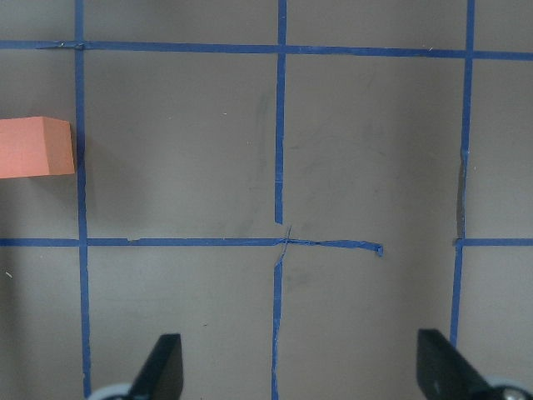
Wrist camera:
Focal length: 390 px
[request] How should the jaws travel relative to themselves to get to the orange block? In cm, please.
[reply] 26.1 cm to the left, 9.1 cm up, 25.7 cm forward.
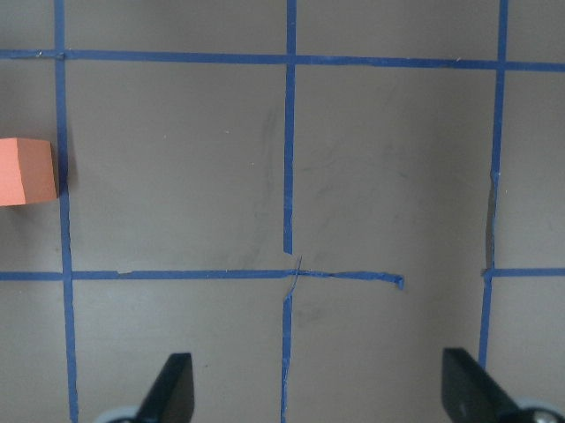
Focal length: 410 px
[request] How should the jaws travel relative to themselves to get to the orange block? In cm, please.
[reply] 26.1 cm to the left, 8.3 cm up, 23.8 cm forward.
